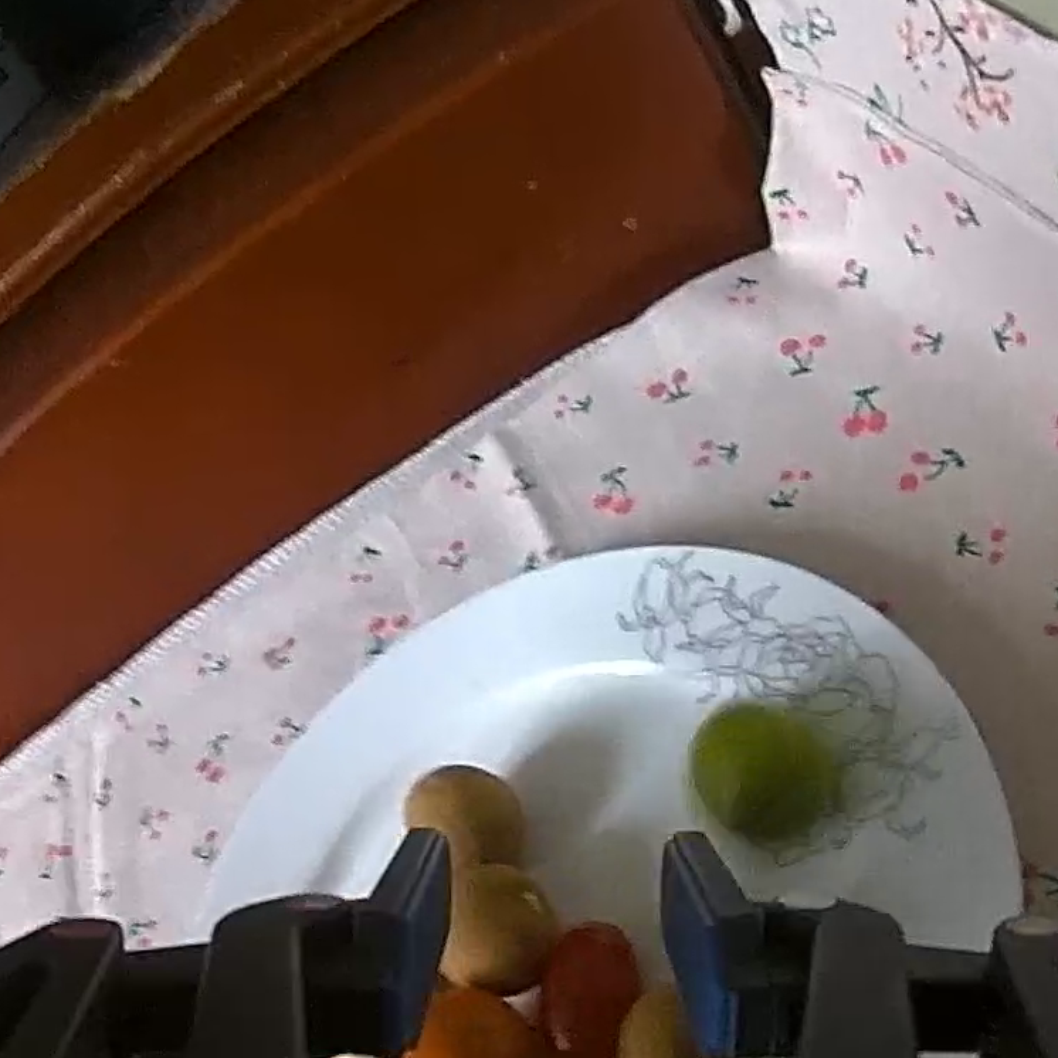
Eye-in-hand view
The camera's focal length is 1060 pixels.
the green fruit near (760, 765) physical width ... 1.1 in.
the white plate near (572, 681) z-depth ... 10.5 in.
